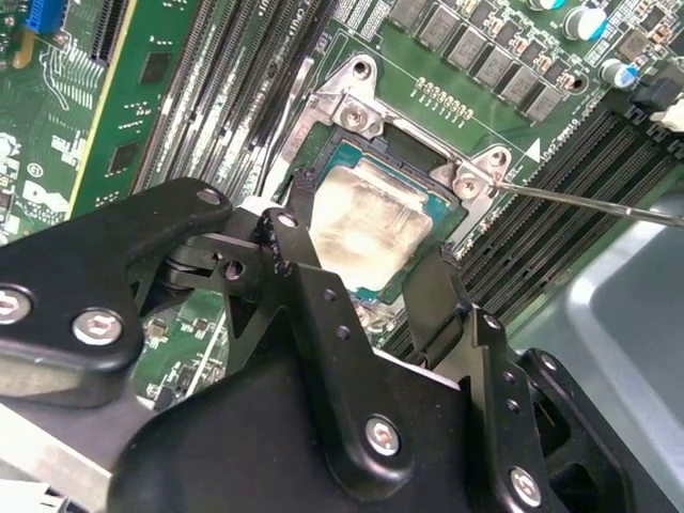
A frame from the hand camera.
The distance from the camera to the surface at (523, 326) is 18.7 cm.
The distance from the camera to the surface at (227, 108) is 13.6 cm.
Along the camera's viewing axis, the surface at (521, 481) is 6.7 cm out.
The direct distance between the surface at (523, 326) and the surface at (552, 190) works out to 6.5 cm.
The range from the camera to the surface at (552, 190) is 15.2 cm.
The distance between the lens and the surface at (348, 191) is 14.5 cm.
